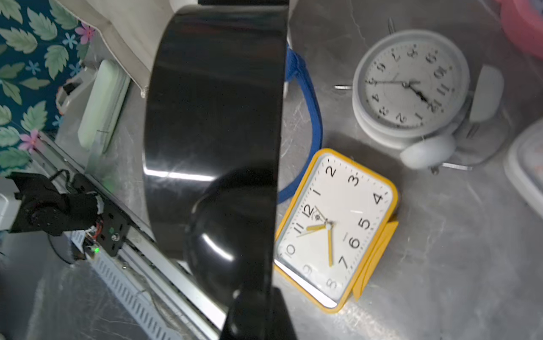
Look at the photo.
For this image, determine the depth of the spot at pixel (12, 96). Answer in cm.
It's roughly 60.2 centimetres from the lens.
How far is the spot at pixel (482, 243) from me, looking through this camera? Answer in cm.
Maybe 30.4 centimetres.
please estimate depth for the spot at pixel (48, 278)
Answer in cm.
About 57.5 centimetres.
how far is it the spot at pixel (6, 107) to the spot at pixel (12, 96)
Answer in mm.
It comes to 29 millimetres.
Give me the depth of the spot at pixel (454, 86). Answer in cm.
Roughly 28.5 centimetres from the viewpoint.
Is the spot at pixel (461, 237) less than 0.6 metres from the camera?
Yep.
